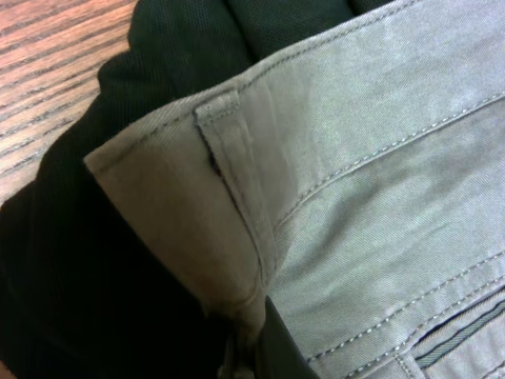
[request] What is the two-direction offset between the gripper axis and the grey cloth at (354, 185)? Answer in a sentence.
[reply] You'd move 1.3 inches to the right and 1.1 inches up.
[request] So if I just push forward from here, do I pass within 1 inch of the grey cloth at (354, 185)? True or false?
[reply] false
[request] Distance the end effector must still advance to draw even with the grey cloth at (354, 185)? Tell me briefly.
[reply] About 0.9 inches, forward only.
